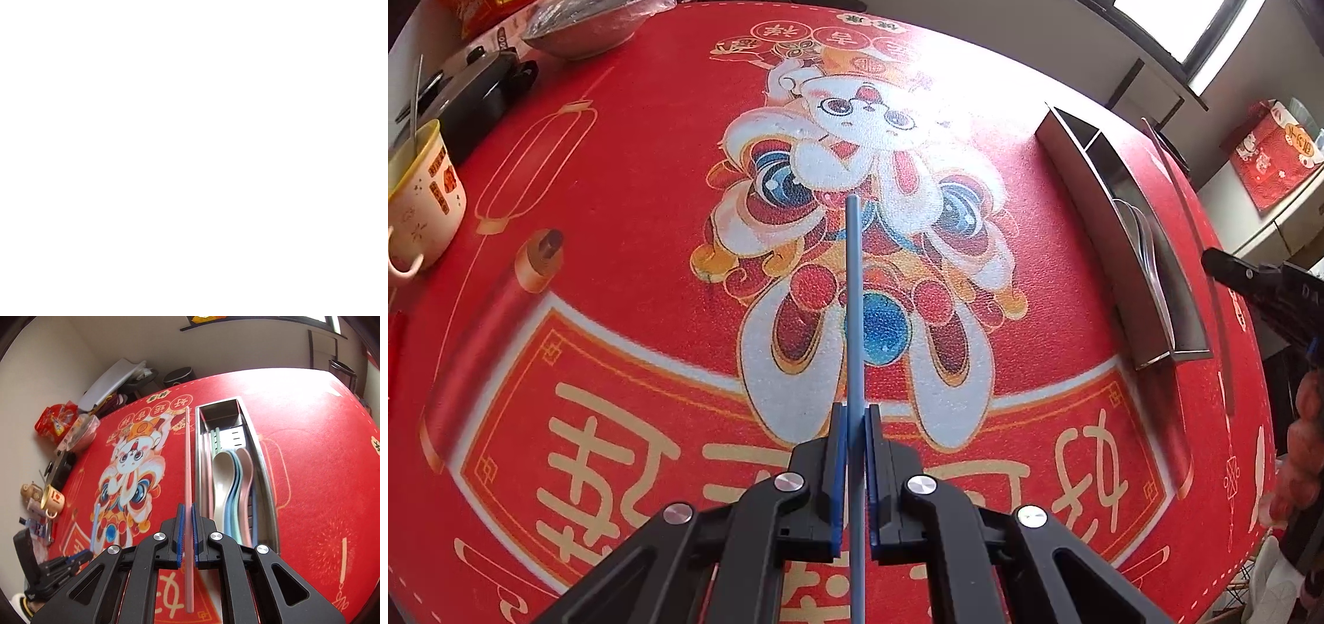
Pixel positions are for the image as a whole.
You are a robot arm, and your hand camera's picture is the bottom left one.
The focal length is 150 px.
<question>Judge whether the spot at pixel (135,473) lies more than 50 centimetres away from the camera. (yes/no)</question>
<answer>No.</answer>
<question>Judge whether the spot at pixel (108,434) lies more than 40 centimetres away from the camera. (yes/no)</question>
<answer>Yes.</answer>
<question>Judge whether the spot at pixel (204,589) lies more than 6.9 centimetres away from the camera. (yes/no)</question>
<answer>Yes.</answer>
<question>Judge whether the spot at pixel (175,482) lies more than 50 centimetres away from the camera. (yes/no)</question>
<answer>No.</answer>
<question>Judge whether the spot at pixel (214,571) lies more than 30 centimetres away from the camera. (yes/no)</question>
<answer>No.</answer>
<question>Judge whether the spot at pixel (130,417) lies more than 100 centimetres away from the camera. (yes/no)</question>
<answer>No.</answer>
